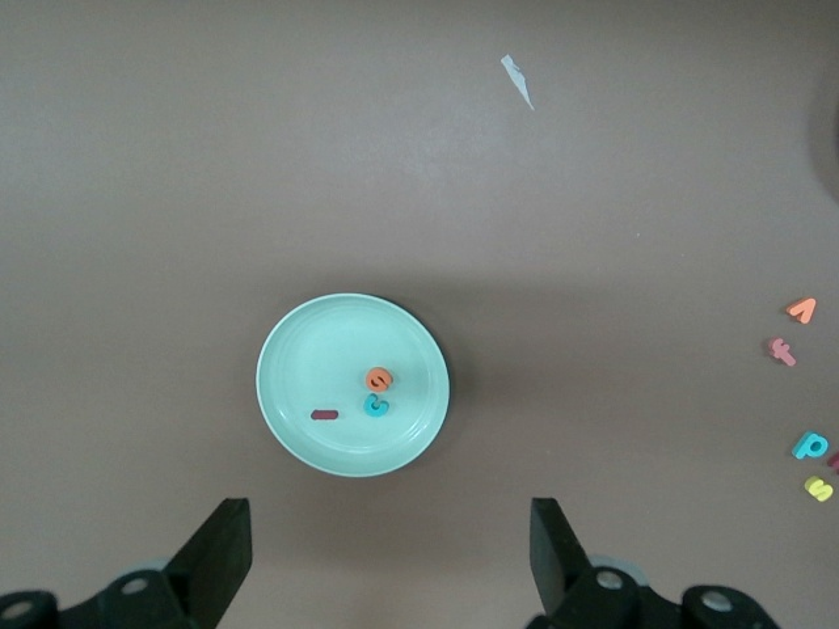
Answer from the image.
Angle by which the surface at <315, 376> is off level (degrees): 1°
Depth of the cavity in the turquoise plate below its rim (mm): 20 millimeters
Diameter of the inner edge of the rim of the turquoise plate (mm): 185 millimeters
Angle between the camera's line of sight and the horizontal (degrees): 78°
